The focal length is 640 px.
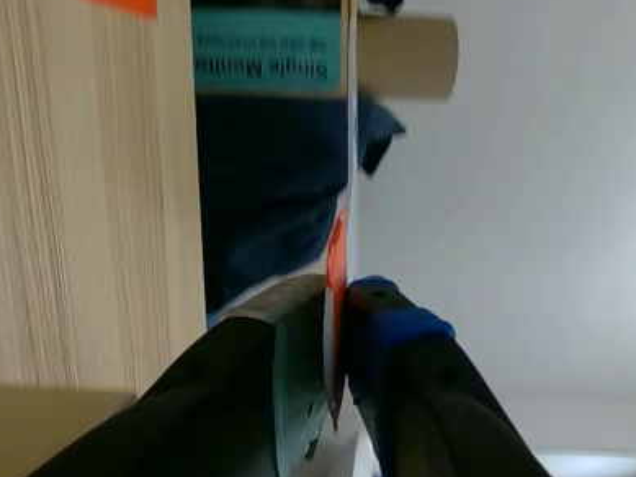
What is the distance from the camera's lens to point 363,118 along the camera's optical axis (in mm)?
590

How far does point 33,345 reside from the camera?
0.319 meters

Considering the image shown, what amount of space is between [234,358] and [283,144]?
47.8 centimetres

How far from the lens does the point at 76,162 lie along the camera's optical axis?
1.156 ft

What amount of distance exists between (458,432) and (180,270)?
43.6 centimetres

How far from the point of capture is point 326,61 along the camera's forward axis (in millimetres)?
569

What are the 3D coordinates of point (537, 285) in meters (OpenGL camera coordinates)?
(0.597, -0.126, -1.686)

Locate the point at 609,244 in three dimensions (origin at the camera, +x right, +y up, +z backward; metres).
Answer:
(0.710, -0.012, -1.491)

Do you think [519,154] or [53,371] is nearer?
[53,371]

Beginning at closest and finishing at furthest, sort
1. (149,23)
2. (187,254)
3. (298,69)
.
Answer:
(149,23), (187,254), (298,69)

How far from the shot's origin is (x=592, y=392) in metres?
2.220

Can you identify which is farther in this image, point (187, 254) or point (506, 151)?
point (506, 151)

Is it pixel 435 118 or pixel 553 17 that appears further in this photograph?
pixel 435 118

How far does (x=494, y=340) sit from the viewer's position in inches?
78.37

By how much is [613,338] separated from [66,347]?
6.115ft

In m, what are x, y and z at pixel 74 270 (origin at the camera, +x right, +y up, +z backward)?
(-0.126, -0.017, -0.351)

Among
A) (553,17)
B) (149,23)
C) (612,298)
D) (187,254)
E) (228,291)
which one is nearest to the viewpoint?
(149,23)

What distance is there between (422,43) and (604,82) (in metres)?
0.685

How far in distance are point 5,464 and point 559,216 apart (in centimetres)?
143.9

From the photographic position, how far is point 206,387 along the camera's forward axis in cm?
8.6

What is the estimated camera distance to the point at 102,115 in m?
0.378

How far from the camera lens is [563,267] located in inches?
63.00

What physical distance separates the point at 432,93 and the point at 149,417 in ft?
1.892
